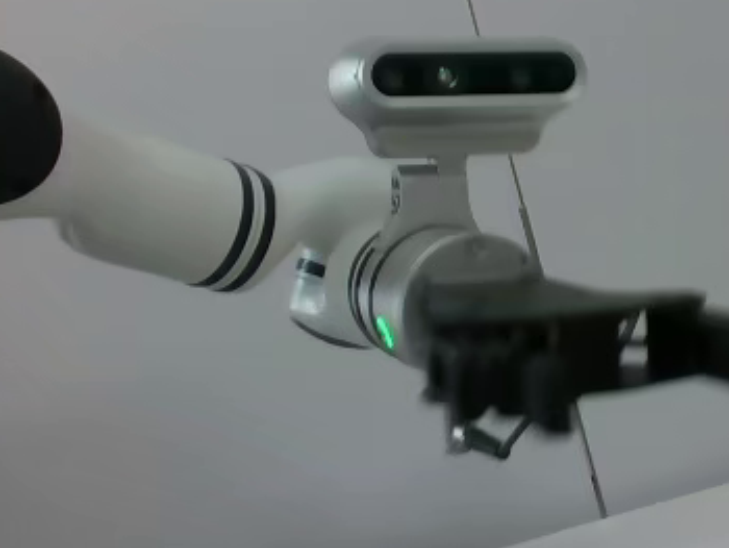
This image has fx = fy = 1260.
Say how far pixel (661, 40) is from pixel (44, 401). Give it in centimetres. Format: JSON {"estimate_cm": 46}
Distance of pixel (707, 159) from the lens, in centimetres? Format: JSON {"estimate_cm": 82}
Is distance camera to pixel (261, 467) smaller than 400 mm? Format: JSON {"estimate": false}
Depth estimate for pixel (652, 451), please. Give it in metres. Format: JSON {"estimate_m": 0.84}
